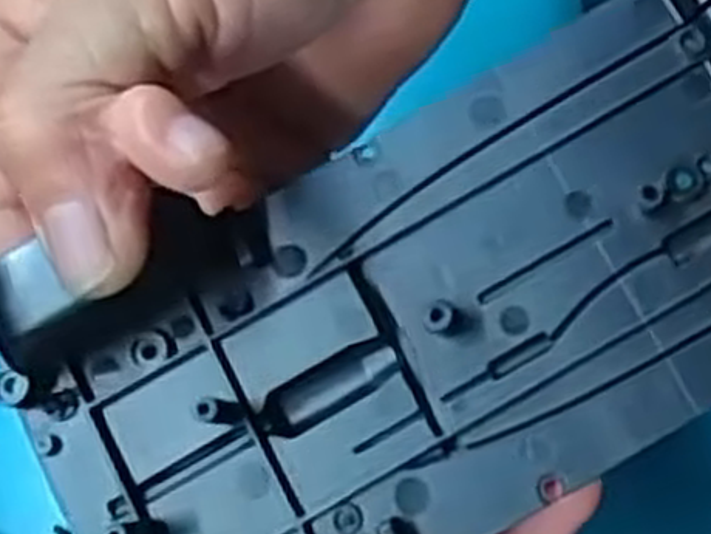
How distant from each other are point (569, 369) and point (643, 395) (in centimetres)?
1.3

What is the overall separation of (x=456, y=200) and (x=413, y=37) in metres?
0.042

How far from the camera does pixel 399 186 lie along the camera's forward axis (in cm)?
20.4

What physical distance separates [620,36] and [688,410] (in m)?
0.065

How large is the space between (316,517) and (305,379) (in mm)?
22

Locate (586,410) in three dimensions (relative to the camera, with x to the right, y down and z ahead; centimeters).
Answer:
(3.8, 2.4, 19.1)

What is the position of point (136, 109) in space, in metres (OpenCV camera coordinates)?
(-0.031, -0.023, 0.181)

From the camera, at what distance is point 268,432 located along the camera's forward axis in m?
0.204

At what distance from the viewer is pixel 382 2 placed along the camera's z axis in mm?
218

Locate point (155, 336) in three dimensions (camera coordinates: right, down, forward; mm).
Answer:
(-32, 11, 210)

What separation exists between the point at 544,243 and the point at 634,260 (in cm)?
1.5

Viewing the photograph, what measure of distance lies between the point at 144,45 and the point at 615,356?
88 mm

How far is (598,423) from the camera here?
191mm

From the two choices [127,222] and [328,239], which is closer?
[127,222]

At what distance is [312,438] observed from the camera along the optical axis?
20.2 cm

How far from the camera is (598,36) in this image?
0.654 feet

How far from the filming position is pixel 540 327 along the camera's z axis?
0.641 ft

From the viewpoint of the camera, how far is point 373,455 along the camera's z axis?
0.198 metres

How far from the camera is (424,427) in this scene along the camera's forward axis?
197mm
